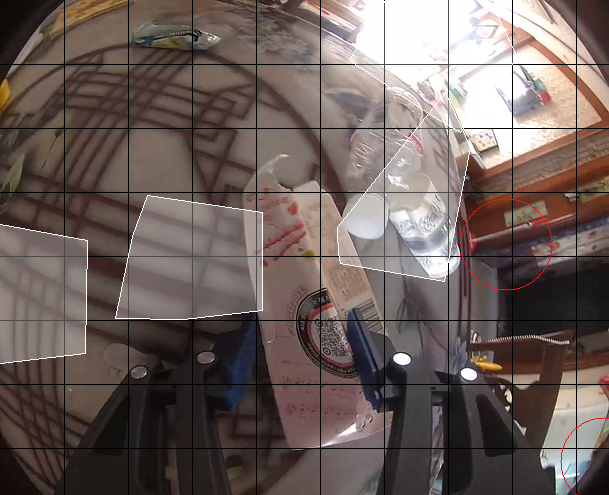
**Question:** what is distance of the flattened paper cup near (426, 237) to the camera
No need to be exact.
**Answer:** The camera is 0.19 meters from the flattened paper cup near (426, 237).

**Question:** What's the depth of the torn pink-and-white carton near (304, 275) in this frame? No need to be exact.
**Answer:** Close to 0.11 meters.

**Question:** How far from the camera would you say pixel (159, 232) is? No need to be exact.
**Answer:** The camera is 0.12 meters from pixel (159, 232).

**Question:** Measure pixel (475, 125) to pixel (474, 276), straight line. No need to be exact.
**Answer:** Looks like 1.92 meters.

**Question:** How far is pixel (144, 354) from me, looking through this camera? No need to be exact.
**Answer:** I'd say 0.10 meters.

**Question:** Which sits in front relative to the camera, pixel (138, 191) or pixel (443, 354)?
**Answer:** That's pixel (138, 191).

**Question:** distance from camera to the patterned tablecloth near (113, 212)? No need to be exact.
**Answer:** It's about 0.10 meters away.

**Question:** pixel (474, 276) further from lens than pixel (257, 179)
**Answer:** yes

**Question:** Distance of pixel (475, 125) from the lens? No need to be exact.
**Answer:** Maybe 2.02 meters.

